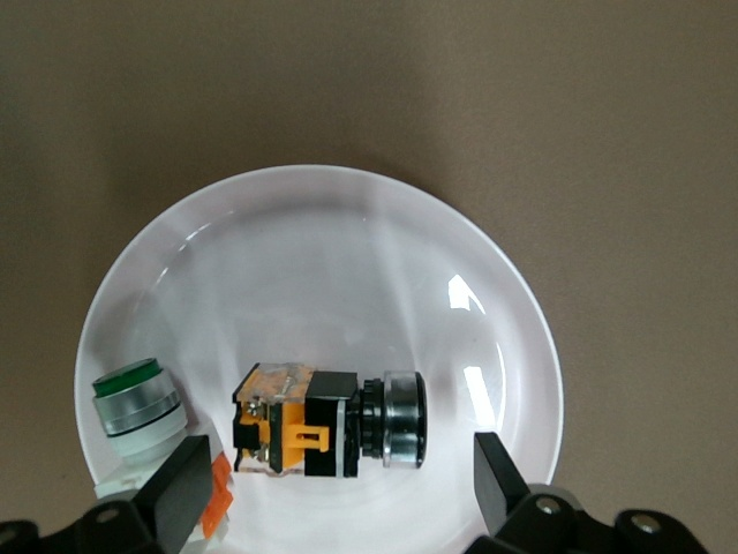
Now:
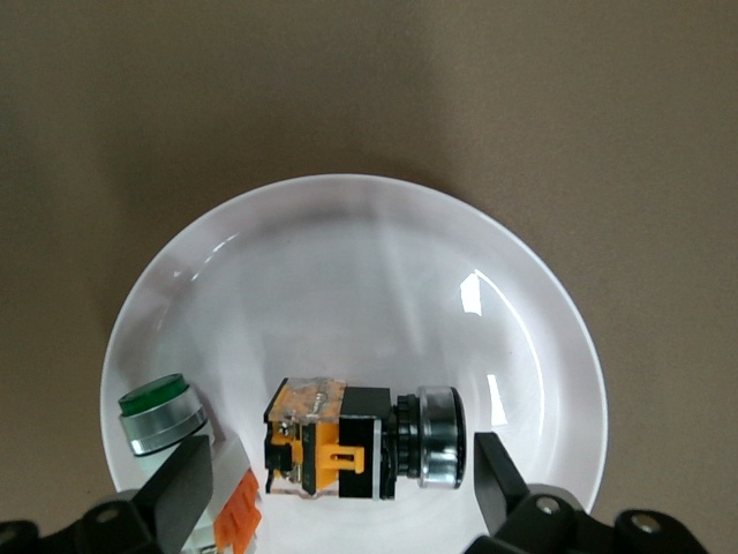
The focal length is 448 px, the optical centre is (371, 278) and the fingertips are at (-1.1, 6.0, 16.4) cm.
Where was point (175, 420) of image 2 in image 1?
[148, 402]
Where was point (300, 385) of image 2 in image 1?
[271, 369]
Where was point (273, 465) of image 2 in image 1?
[242, 445]
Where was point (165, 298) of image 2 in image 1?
[141, 283]
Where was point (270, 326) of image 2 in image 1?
[243, 311]
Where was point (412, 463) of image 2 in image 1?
[375, 443]
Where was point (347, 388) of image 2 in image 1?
[316, 372]
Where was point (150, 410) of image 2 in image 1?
[123, 391]
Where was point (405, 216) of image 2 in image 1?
[373, 207]
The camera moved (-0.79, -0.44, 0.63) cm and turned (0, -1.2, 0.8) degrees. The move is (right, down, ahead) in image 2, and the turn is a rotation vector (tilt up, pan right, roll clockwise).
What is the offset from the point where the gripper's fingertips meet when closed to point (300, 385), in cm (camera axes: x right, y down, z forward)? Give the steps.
In image 1: (271, 369)
Lens distortion: small
Without the rotation = (271, 369) rotated by (0, 1.2, -0.8) degrees = (282, 370)
Parallax in x = 282 − 300 = -18 px
Pixels from centre = 282 − 371 = -89 px
Depth = (focal length × move right − pixels from centre × move ahead) ÷ parallax = (448 × (-0.79) − (-89) × 0.63) ÷ (-18) = (-353.92 − (-56.07)) ÷ (-18) = -297.85 ÷ (-18) = 16.5 cm
Right of the camera = (x − centre x) × depth ÷ focal length = (300 − 371) × 16.5 ÷ 448 = -2.6 cm
Down from the camera = (y − centre y) × depth ÷ focal length = (385 − 278) × 16.5 ÷ 448 = 3.9 cm
Offset = (right, down, depth) − fingertips = (-2.6, 3.9, 16.5) − (-1.1, 6.0, 16.4) = (-1.5, -2.1, 0.1) cm
Between the fingers? no
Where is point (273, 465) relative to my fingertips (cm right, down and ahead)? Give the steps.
In image 1: (242, 445)
Lens distortion: small
Without the rotation = (242, 445) rotated by (0, 1.2, -0.8) degrees = (254, 446)
Parallax in x = 254 − 273 = -19 px
Pixels from centre = 254 − 371 = -117 px
Depth = (focal length × move right − pixels from centre × move ahead) ÷ parallax = (448 × (-0.79) − (-117) × 0.63) ÷ (-19) = (-353.92 − (-73.71)) ÷ (-19) = -280.21 ÷ (-19) = 14.7 cm
Right of the camera = (x − centre x) × depth ÷ focal length = (273 − 371) × 14.7 ÷ 448 = -3.2 cm
Down from the camera = (y − centre y) × depth ÷ focal length = (465 − 278) × 14.7 ÷ 448 = 6.1 cm
Offset = (right, down, depth) − fingertips = (-3.2, 6.1, 14.7) − (-1.1, 6.0, 16.4) = (-2.1, 0.1, -1.7) cm
Between the fingers? maybe
